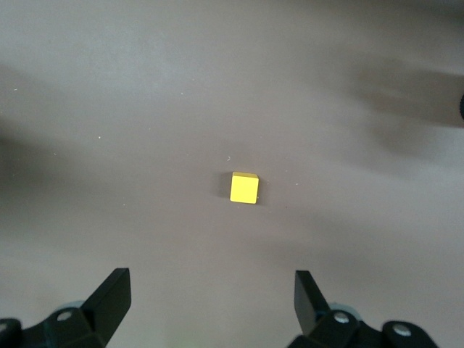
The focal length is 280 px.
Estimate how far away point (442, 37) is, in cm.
51.8
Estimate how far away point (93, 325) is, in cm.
11.5
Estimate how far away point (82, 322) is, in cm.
10.7
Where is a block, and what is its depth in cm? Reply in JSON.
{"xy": [243, 190], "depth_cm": 53.3}
